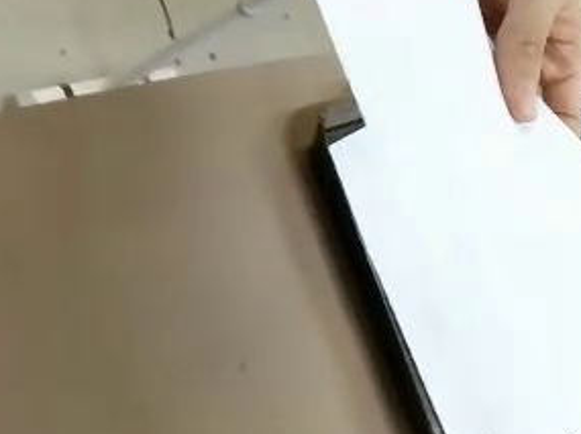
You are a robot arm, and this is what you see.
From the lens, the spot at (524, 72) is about 300 mm away.
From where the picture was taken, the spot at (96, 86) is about 1559 mm away.
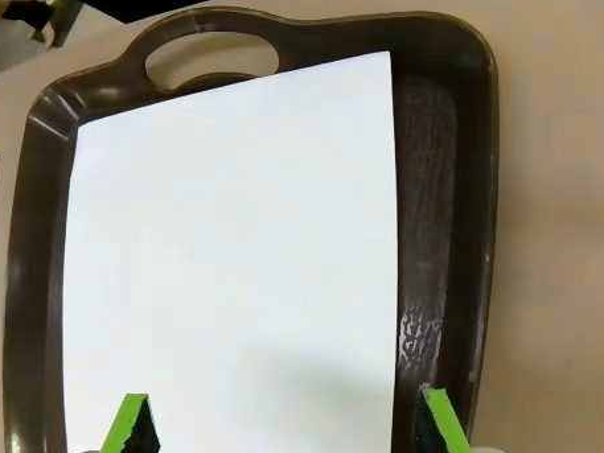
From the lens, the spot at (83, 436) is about 258 mm away.
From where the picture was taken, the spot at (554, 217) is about 173 mm away.
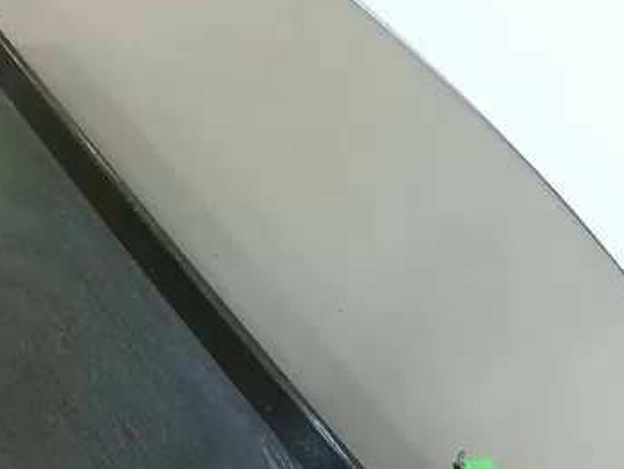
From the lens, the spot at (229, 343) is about 231 mm away.
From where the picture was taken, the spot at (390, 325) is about 243 mm away.
